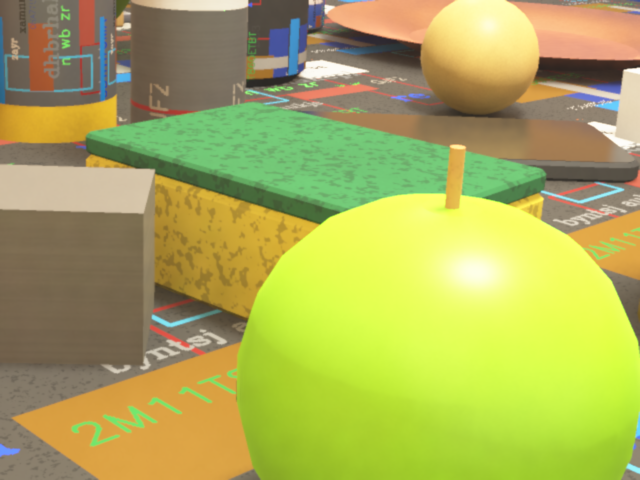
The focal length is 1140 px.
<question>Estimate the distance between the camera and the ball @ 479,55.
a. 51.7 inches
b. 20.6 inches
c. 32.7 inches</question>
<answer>b.</answer>
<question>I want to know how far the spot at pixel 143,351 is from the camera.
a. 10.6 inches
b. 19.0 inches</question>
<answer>a.</answer>
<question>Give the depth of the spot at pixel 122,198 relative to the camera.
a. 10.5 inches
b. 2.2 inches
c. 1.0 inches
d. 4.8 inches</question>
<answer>a.</answer>
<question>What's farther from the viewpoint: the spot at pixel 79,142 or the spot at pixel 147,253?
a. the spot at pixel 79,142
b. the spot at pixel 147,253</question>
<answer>a.</answer>
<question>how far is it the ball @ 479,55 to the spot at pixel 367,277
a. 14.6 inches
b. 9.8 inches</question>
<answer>a.</answer>
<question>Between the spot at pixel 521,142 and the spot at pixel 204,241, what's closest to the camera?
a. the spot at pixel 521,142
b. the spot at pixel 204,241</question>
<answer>b.</answer>
